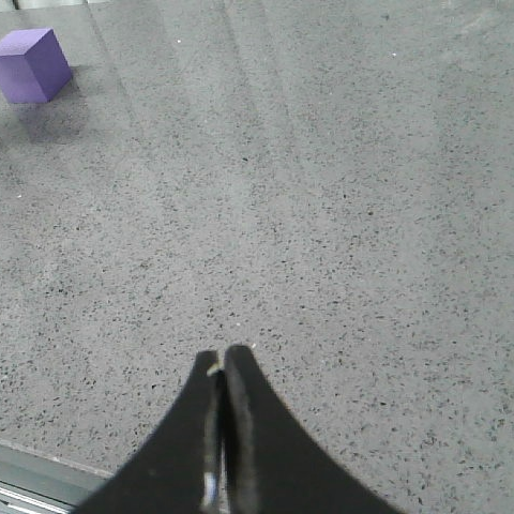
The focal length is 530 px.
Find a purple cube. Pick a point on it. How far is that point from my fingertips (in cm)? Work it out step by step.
Where the fingertips would meet: pixel (235, 389), depth: about 11.7 cm
Purple cube: pixel (28, 64), depth: about 58.1 cm
Forward = object depth - fingertip depth = 58.1 - 11.7 = 46.4 cm
Right of the fingertips: about -21.4 cm
Down from the fingertips: about -22.8 cm
Distance = sqrt(forward^2 + right^2 + down^2) = sqrt(46.4^2 + (-21.4)^2 + (-22.8)^2) = 56.0 cm
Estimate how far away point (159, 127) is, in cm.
52.1
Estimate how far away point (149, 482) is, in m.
0.067
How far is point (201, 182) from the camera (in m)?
0.445
